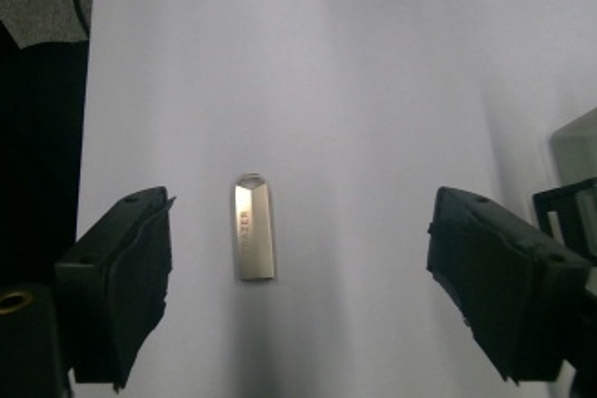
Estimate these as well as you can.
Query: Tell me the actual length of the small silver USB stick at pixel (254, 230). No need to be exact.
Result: about 4 cm
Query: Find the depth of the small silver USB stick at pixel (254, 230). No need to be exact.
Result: about 14 cm
